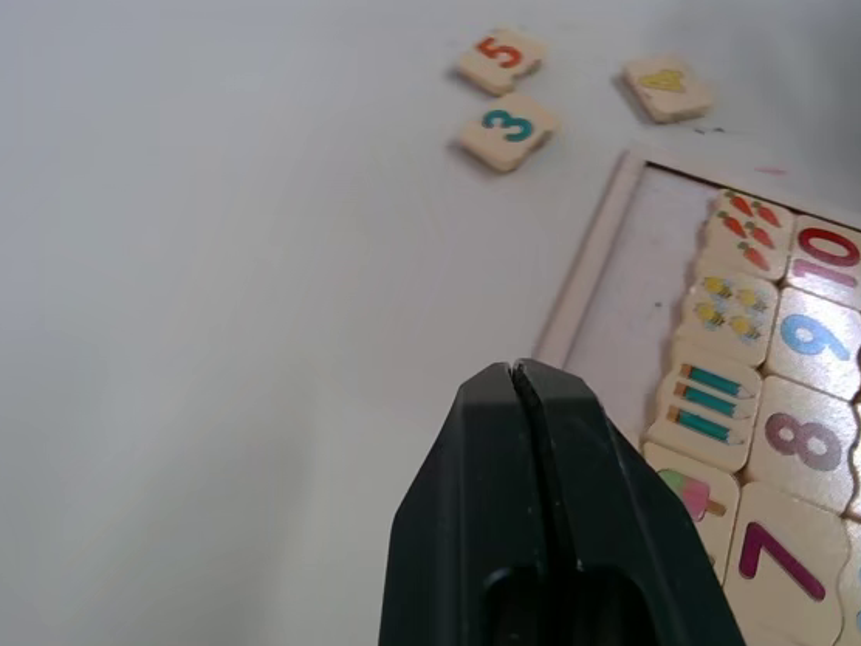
For the tile at column 819, row 335, is its width over 1 centimetre?
A: Yes
B: No
Answer: A
Depth to the board, please.
A: 19.0 centimetres
B: 34.8 centimetres
Answer: A
Camera distance of the tile at column 819, row 335?
A: 8.9 centimetres
B: 19.1 centimetres
C: 4.2 centimetres
Answer: B
